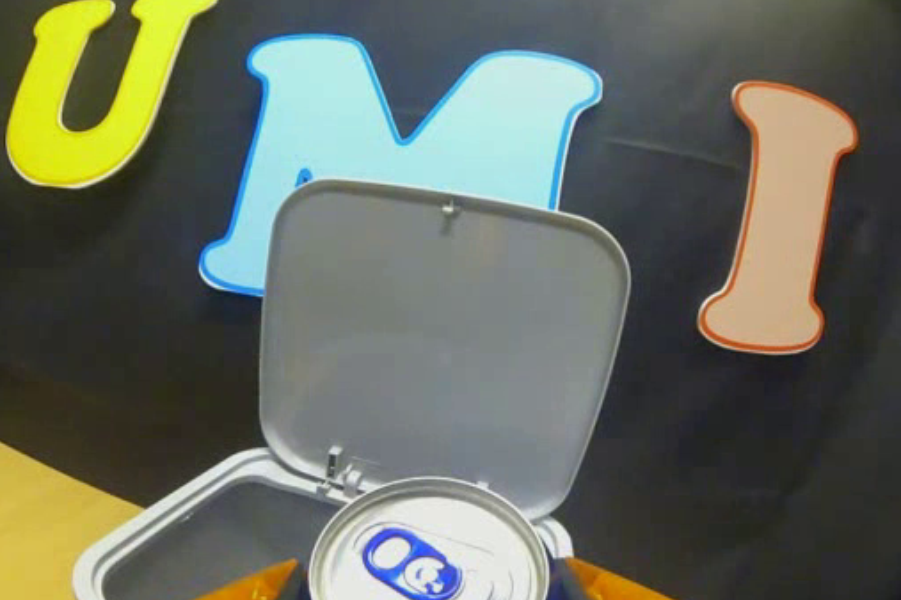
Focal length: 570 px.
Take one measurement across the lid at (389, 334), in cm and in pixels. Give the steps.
Physical size: about 19.2 cm
Edges: (264, 310), (607, 377)
Size in pixels = sqrt((607 - 264)^2 + (377 - 310)^2) = 349 px
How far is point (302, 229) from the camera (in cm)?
29.2
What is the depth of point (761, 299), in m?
0.473
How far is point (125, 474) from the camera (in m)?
0.626
